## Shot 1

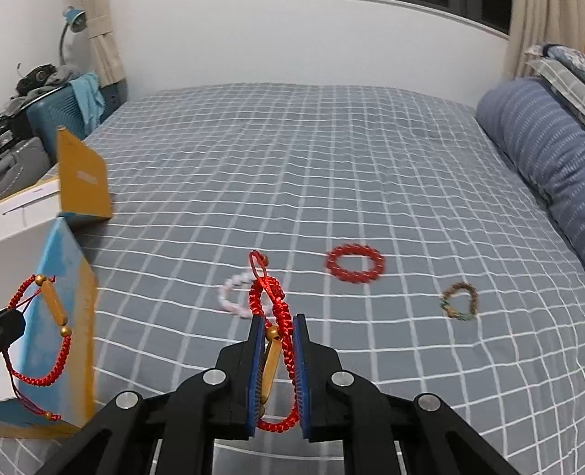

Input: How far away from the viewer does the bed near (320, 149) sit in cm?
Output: About 64.9 cm.
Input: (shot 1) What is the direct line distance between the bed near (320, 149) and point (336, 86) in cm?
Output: About 48.1 cm.
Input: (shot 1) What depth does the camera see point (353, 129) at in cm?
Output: About 74.5 cm.
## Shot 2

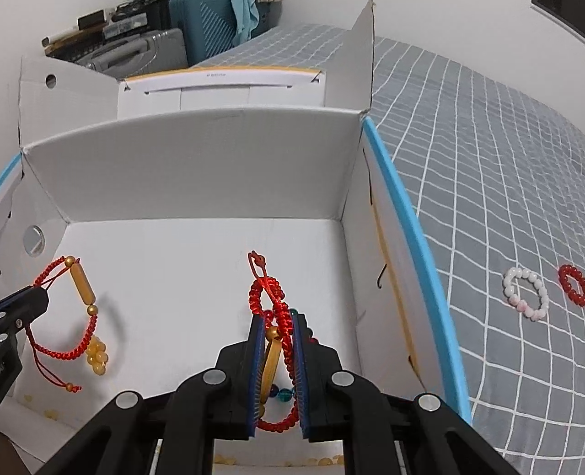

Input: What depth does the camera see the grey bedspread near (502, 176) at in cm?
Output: About 39.6 cm.
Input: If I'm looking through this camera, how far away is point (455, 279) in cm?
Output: About 24.1 cm.
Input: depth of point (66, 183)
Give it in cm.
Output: About 21.8 cm.
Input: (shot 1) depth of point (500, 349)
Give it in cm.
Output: About 24.9 cm.
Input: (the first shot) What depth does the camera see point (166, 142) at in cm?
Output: About 72.3 cm.
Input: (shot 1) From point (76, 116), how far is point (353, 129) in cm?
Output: About 101.1 cm.
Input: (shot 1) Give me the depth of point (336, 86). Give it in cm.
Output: About 94.8 cm.
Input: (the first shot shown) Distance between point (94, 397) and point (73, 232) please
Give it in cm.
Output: About 34.5 cm.
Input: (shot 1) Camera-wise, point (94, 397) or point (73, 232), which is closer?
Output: Point (94, 397).
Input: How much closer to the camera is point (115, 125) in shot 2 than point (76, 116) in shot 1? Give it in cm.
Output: 58.8 cm.
